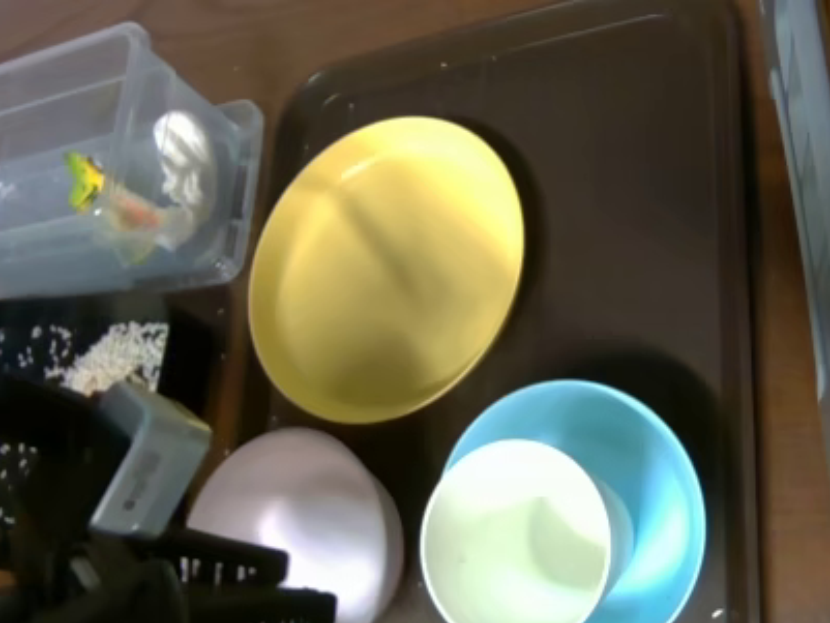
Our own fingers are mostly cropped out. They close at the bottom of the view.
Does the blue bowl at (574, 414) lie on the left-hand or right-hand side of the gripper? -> right
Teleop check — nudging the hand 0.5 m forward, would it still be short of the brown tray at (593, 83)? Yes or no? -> no
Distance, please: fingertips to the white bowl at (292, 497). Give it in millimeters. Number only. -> 297
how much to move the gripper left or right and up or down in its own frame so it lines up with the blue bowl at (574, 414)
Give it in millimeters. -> 33 to the right and 78 down
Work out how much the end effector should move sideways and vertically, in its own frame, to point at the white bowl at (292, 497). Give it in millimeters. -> 115 to the left and 145 down
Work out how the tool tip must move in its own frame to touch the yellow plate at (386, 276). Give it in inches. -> 2.8 to the left, 1.8 down and 12.5 forward
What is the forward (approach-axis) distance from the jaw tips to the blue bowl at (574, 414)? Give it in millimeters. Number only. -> 205
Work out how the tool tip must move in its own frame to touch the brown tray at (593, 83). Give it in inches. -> 1.9 to the right, 2.4 up and 13.3 forward
